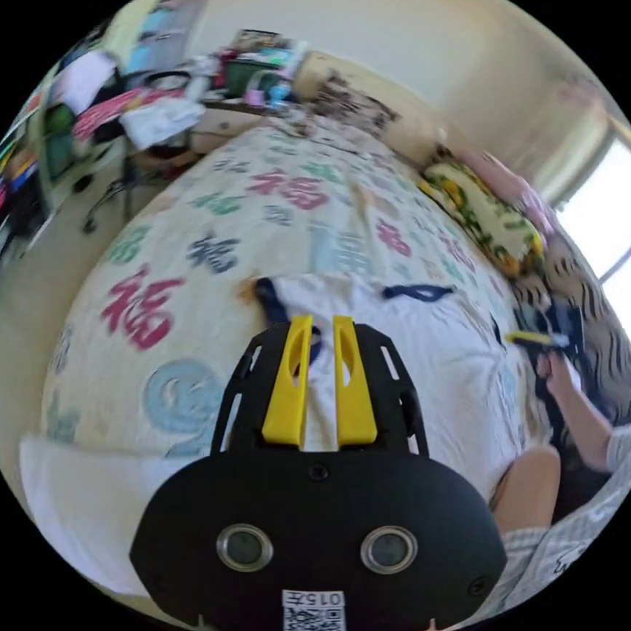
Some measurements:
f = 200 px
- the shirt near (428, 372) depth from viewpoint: 13.0 inches
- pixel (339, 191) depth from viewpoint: 22.5 inches
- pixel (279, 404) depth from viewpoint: 2.8 inches
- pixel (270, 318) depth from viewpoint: 10.8 inches
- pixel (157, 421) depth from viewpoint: 6.8 inches
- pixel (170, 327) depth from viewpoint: 9.1 inches
